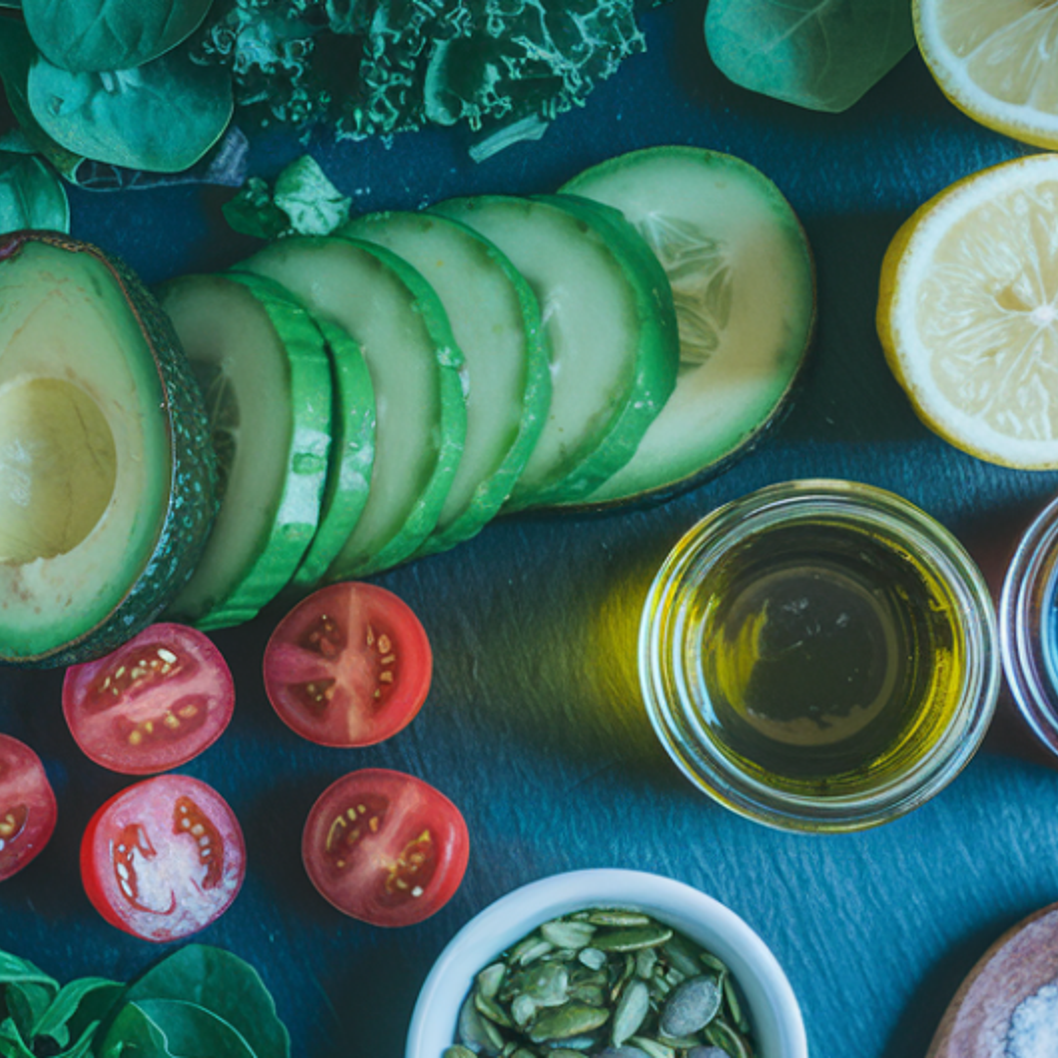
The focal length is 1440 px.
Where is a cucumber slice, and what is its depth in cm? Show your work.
Location: (711, 304)
Endpoints: (711, 152), (711, 472)
Apparent size = 472 − 152 = 320 px
Real size ≈ 6.7 cm
Depth = focal length × real size / apparent size = 1440 × 6.7 / 320 = 30.1 cm
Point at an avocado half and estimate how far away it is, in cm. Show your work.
Location: (48, 456)
Endpoints: (40, 663), (60, 236)
Apparent size = √((60 − 40)² + (663 − 236)²) = 427 px
Real size ≈ 8.2 cm
Depth = focal length × real size / apparent size = 1440 × 8.2 / 427 = 27.7 cm
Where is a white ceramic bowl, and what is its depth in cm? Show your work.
Location: (611, 895)
Endpoints: (444, 951), (775, 959)
Apparent size = √((775 − 444)² + (959 − 951)²) = 331 px
Real size ≈ 6.7 cm
Depth = focal length × real size / apparent size = 1440 × 6.7 / 331 = 29.1 cm
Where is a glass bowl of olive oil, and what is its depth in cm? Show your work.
Location: (819, 657)
Endpoints: (643, 621), (995, 689)
Apparent size = √((995 − 643)² + (689 − 621)²) = 359 px
Real size ≈ 7.5 cm
Depth = focal length × real size / apparent size = 1440 × 7.5 / 359 = 30.1 cm
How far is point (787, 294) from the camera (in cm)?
30.2
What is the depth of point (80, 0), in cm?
29.2
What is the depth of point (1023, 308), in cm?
28.6
